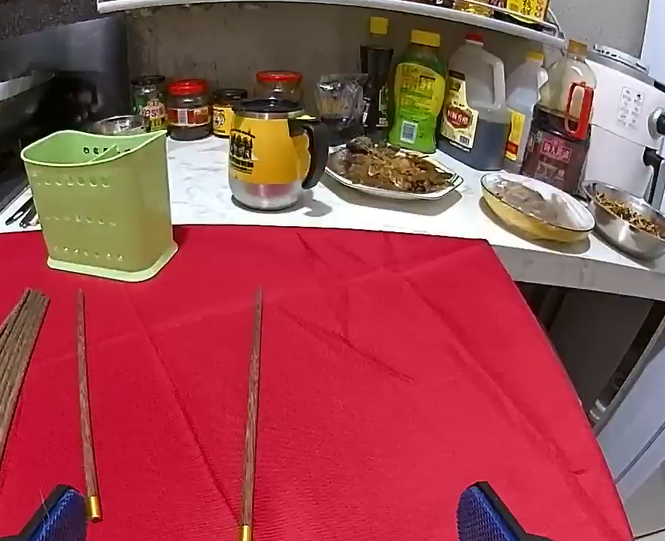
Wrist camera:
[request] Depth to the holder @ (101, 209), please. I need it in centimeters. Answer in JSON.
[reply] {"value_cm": 39.3}
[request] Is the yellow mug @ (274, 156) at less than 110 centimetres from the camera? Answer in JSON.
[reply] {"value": true}
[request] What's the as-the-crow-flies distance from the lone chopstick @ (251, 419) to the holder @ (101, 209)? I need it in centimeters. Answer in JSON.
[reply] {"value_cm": 24.5}
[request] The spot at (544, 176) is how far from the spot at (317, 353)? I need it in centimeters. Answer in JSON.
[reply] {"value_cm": 58.6}
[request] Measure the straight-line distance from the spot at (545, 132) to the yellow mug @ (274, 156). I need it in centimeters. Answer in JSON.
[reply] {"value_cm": 48.4}
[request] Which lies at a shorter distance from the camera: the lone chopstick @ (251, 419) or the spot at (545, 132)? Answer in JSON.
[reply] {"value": "lone chopstick @ (251, 419)"}
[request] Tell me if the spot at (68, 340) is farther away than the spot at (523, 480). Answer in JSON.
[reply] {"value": true}
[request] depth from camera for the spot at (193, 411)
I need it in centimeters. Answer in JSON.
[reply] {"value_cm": 30.7}
